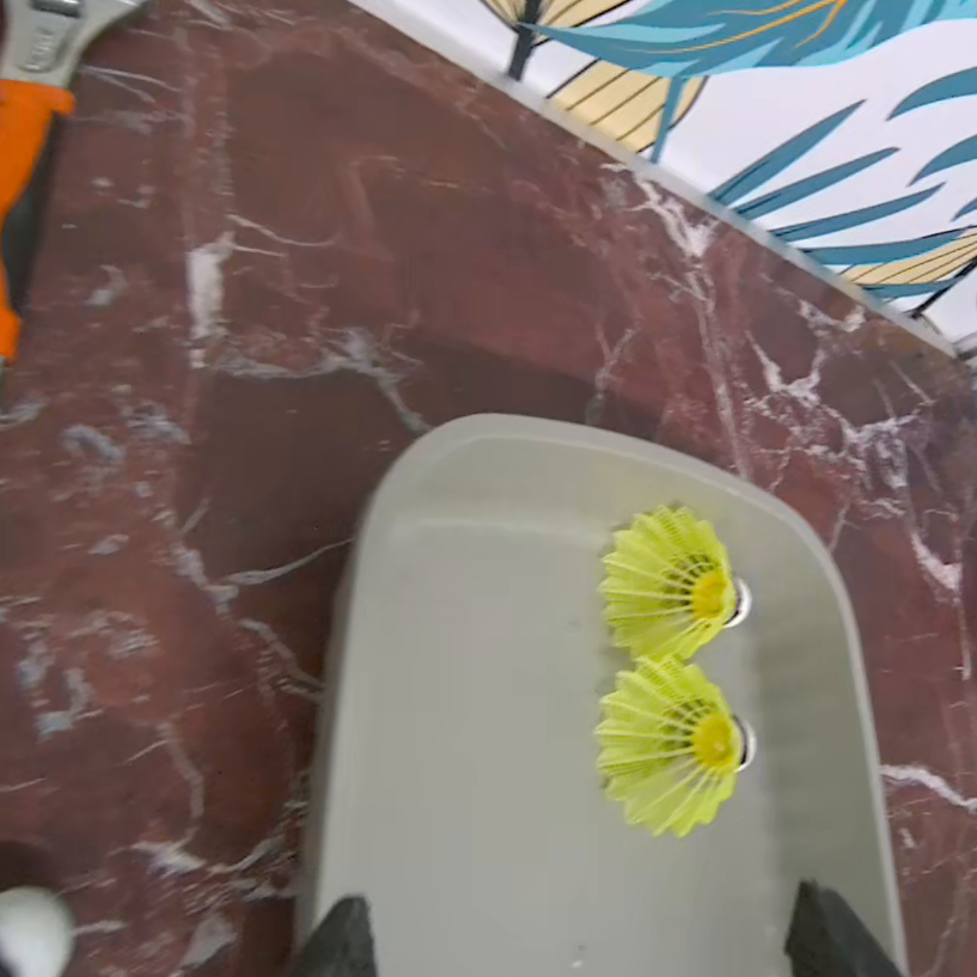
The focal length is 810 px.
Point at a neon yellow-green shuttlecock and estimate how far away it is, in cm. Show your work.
Pixel: (671, 588)
Edges: (606, 615), (726, 553)
Span in pixels = sqrt((726 - 606)**2 + (615 - 553)**2) = 135 px
Real span ~ 6.1 cm
Distance = focal length * real span / span in pixels = 810 * 6.1 / 135 = 36.6 cm
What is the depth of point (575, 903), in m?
0.317
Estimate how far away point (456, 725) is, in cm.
30.4
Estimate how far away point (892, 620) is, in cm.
53.2
